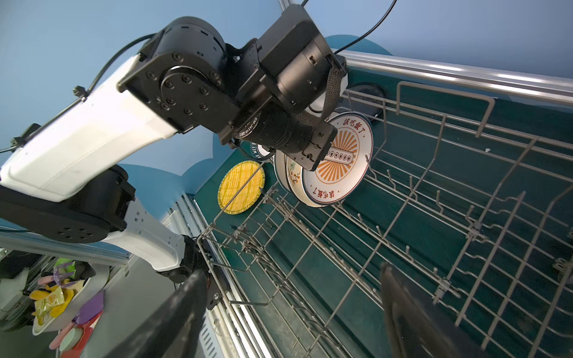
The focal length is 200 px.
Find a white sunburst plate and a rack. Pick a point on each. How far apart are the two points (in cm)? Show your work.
White sunburst plate: pixel (327, 184), depth ≈ 40.2 cm
Rack: pixel (456, 209), depth ≈ 38.4 cm
Gap in the image plane ≈ 24.8 cm
Depth gap = 40.2 − 38.4 = 1.8 cm
Distance = √(gap in the image plane² + depth gap²) = √(24.8² + 1.8²) = 24.9 cm
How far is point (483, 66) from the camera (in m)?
0.455
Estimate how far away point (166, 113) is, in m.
0.169
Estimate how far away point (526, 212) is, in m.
0.338
